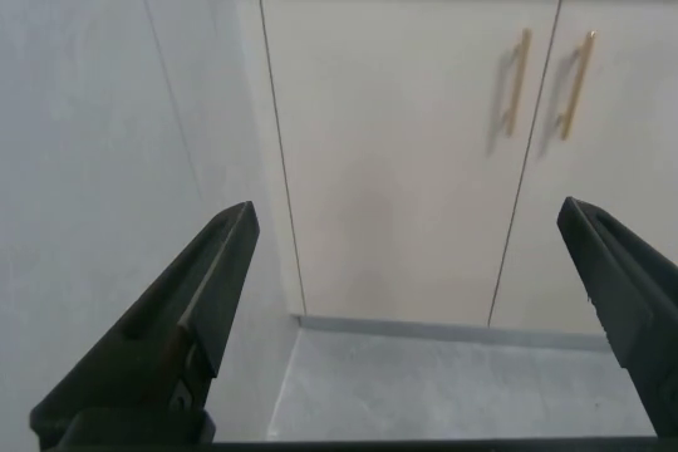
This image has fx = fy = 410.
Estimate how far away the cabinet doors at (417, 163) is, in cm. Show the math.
Actual span ≈ 38.2 cm
Edges: (284, 163), (521, 163)
Span in pixels = 521 - 284 = 237 px
Depth = focal length * actual span / span in pixels = 410 * 38.2 / 237 = 66.1 cm
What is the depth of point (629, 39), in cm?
52.8
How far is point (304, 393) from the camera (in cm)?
85.0
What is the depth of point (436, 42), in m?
0.548
